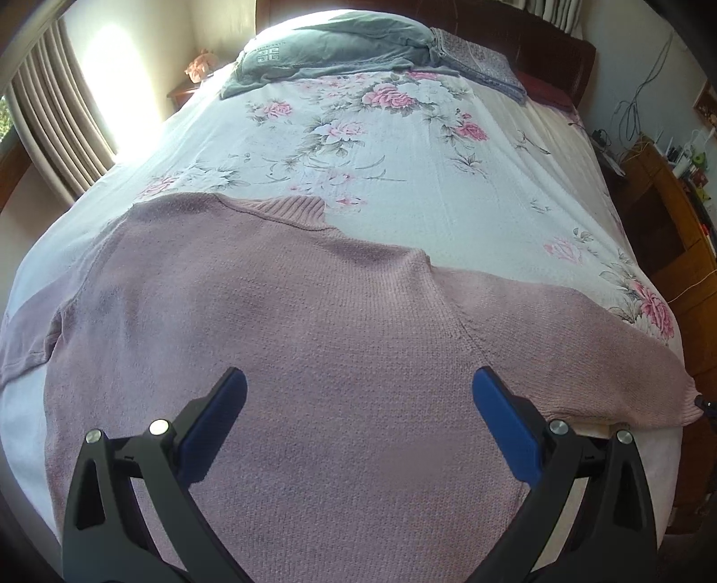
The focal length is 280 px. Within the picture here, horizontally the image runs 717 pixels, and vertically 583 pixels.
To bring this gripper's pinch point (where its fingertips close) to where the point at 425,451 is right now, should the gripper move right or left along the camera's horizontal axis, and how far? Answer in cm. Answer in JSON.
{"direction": "right", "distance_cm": 3.8}

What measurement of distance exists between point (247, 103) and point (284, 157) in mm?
312

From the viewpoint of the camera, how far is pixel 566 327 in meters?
0.184

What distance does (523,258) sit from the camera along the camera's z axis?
0.340 m

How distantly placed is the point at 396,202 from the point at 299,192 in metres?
0.165

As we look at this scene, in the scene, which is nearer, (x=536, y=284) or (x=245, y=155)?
(x=536, y=284)

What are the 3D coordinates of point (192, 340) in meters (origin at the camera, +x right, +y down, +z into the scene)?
(-0.120, 0.033, 0.169)

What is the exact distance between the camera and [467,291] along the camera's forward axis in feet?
0.733

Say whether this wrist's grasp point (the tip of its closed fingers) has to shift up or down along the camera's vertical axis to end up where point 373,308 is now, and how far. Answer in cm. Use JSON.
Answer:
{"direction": "up", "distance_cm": 2.4}

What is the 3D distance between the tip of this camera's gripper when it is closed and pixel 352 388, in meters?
0.038

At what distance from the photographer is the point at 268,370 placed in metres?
0.164

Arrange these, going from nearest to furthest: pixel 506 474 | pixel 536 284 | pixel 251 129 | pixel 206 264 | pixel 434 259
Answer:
pixel 506 474
pixel 206 264
pixel 536 284
pixel 434 259
pixel 251 129

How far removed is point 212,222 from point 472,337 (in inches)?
10.02

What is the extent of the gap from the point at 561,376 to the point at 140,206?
1.451ft

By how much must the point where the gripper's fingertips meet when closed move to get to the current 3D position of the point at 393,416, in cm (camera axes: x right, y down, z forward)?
(2.0, 3.7, 2.0)

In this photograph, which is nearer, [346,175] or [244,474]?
[244,474]

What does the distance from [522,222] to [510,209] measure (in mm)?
41

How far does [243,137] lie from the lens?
1.745ft

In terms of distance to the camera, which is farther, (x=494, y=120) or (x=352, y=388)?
(x=494, y=120)

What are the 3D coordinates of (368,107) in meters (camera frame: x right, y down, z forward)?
(0.022, -0.488, 0.602)

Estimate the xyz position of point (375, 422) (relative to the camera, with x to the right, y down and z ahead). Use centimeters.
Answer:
(0.9, 7.5, 14.9)

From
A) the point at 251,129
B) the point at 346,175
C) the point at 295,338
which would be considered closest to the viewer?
the point at 295,338

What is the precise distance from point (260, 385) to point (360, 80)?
0.878m

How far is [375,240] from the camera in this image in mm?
369

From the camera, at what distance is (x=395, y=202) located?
0.425 m

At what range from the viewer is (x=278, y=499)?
4.79 inches

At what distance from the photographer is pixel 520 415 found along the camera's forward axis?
0.244 ft
